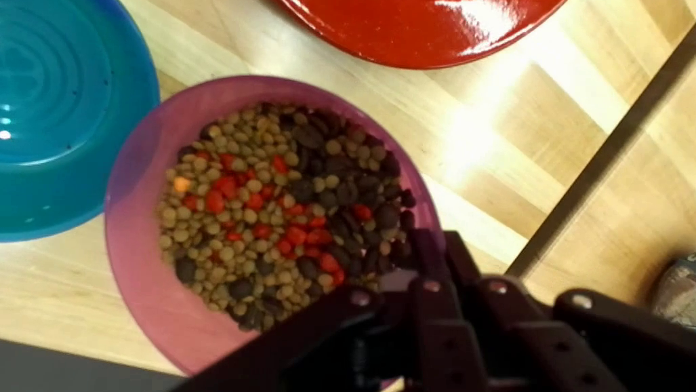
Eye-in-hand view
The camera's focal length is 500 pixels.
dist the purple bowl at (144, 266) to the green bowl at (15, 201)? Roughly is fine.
Roughly 0.08 meters.

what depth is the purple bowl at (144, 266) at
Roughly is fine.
Roughly 0.18 meters.

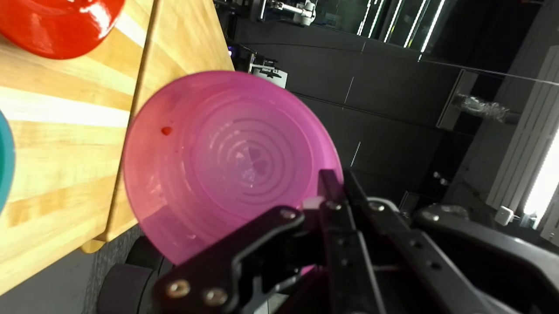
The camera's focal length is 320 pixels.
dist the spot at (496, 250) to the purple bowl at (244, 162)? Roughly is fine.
Roughly 0.13 meters.

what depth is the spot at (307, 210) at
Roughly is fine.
Roughly 0.13 meters.

